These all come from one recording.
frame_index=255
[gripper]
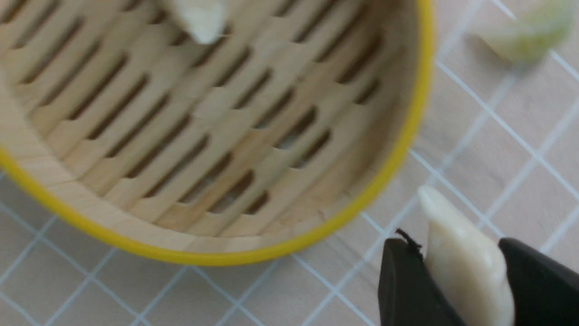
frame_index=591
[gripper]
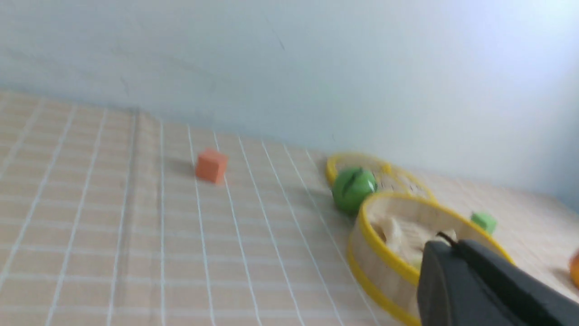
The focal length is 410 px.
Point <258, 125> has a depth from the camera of 811 millimetres.
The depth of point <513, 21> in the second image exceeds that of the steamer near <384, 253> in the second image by 309 millimetres.
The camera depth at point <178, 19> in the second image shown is 687 millimetres.
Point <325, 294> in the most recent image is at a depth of 492 millimetres.
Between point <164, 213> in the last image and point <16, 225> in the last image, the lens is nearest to point <16, 225> in the last image.
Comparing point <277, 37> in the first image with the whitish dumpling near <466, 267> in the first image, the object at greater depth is point <277, 37> in the first image.
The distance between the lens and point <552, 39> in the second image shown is 833 millimetres.
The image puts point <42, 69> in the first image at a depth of 224 millimetres.
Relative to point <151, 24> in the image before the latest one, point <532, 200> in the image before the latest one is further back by 38 millimetres.
